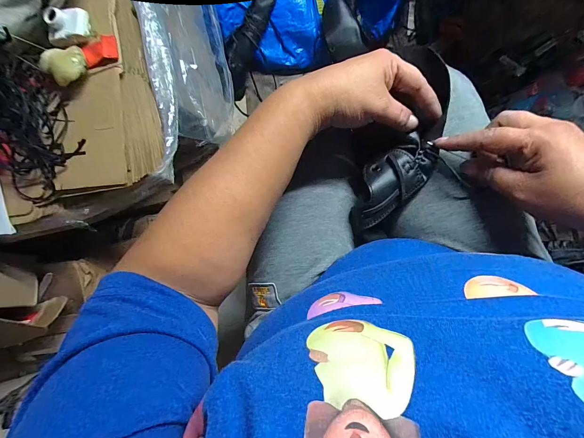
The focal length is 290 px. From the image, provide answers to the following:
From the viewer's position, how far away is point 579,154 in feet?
0.69

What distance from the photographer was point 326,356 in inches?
5.41

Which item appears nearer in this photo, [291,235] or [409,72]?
[409,72]

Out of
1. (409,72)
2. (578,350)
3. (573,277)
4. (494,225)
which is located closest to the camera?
(578,350)

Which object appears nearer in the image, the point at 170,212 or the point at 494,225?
the point at 170,212

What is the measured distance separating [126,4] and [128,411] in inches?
15.81

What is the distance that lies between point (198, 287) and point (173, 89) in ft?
0.85

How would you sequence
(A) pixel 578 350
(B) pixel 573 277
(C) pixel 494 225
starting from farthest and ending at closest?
(C) pixel 494 225 > (B) pixel 573 277 > (A) pixel 578 350

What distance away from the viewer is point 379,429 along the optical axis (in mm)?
110

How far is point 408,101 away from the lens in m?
0.27

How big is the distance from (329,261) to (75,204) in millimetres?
296

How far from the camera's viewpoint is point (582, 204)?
8.10 inches

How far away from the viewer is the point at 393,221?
1.079ft

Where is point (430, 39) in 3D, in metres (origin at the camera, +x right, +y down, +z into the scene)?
(0.327, -0.425, 0.678)

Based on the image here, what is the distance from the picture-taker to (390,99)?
9.84 inches

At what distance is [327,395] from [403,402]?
3.0 centimetres

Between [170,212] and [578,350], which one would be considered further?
[170,212]

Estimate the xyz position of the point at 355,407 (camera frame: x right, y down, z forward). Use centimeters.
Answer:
(2.6, 7.6, 11.6)

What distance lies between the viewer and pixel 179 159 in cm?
46.8

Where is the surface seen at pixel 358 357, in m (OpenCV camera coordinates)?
(0.031, 0.065, 0.135)

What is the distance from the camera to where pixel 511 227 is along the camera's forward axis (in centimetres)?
28.4

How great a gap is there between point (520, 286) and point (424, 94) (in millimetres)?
179

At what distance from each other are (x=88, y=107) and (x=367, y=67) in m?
0.29
